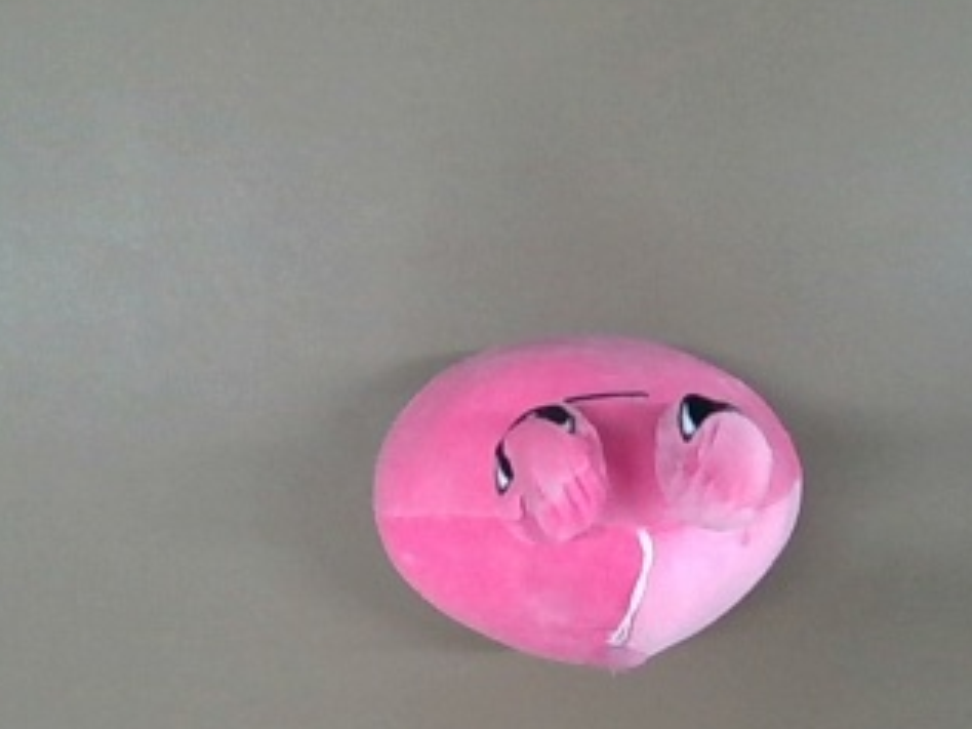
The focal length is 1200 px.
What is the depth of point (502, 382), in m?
0.500
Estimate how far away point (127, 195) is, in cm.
59.3
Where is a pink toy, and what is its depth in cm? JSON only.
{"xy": [592, 490], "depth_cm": 42.6}
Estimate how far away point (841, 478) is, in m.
0.626
